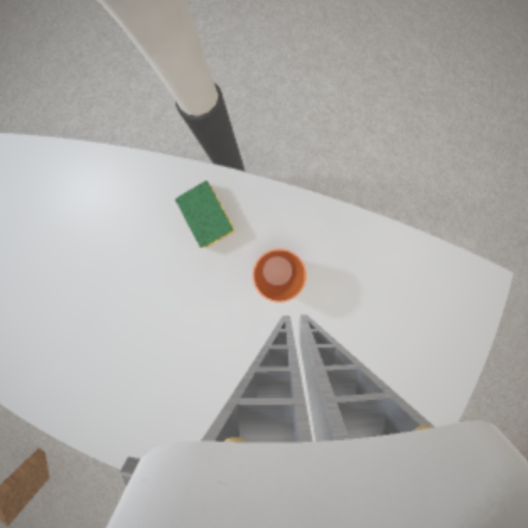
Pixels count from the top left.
Q: How far must the end effector move forward until its tips are level with the spot at pixel column 198, row 196? A rough figure will do. Tell me briefly.
A: Something like 35 centimeters.
Q: How far must the end effector move forward until its tips are level with the spot at pixel column 159, row 2? A rough figure will do. Tell me briefly.
A: Something like 6 centimeters.
Q: How far must the end effector move forward until its tips are level with the sponge? A rough figure will do. Tell me briefly.
A: Something like 35 centimeters.
Q: How far must the end effector move forward until its tips are level with the cup? A rough figure will do. Tell me briefly.
A: Something like 37 centimeters.
Q: How far must the end effector move forward until its tips are level with the spot at pixel column 336, row 279? A rough figure will do. Tell me briefly.
A: Something like 38 centimeters.
Q: need to line up on the sponge, how much each way
A rough figure will do. Use a full sentence.
A: The offset is 13 centimeters to the left and 6 centimeters up.
Q: Need the vertical delta between the gripper's pointing axis and the spot at pixel column 159, row 2 in gripper coordinates. A rough figure will do. Tell me briefly.
A: Approximately 25 centimeters up.
Q: What two moves in the plane perpendicular to the gripper's axis would put the TCP in line with the spot at pixel column 198, row 196? A rough figure will do. Use a full sentence.
A: 14 centimeters to the left and 10 centimeters up should do it.
